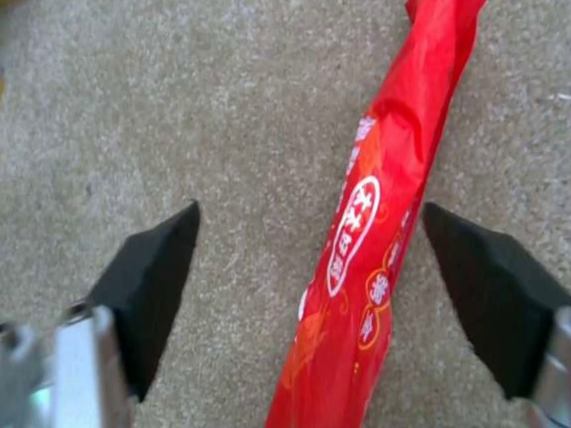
what is distance of the spot at pixel [521, 273] to the camera
In m, please. Leave out the unit. 0.085
Answer this for the image: the red wrapper seen at [358, 249] closer to the camera than the spot at pixel [228, 57]? True or false? true
